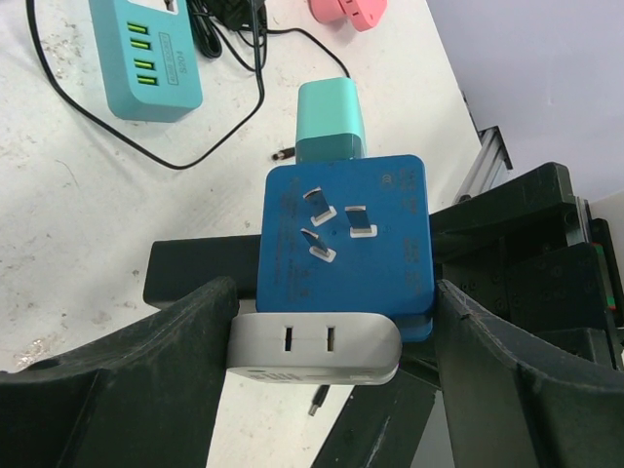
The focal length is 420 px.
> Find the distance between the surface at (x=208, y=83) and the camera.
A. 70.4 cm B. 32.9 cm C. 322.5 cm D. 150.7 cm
B
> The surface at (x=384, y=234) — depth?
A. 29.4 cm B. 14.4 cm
B
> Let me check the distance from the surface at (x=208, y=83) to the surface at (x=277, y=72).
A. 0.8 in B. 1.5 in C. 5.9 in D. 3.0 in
D
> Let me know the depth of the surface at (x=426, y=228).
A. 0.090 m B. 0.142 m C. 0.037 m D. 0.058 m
B
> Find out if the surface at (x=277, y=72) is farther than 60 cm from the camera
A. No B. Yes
A
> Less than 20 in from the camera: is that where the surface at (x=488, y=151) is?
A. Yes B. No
B
